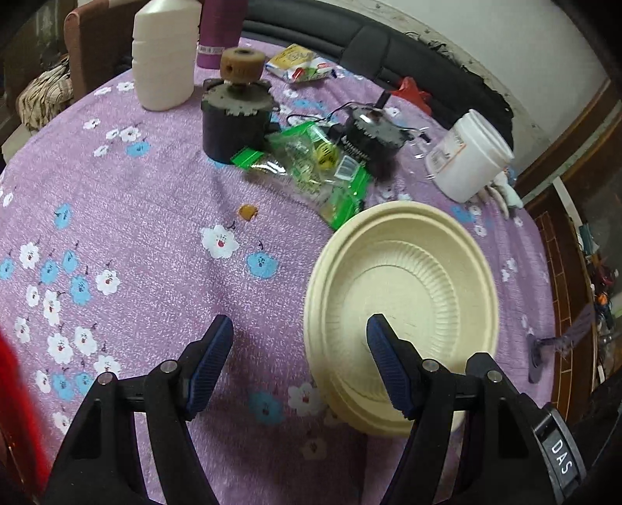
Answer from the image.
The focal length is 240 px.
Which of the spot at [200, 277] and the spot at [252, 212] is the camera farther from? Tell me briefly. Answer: The spot at [252, 212] is further.
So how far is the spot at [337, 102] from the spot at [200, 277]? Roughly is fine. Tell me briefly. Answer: Just about 28 cm.
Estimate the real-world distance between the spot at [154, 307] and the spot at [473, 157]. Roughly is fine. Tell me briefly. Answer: Just about 33 cm.
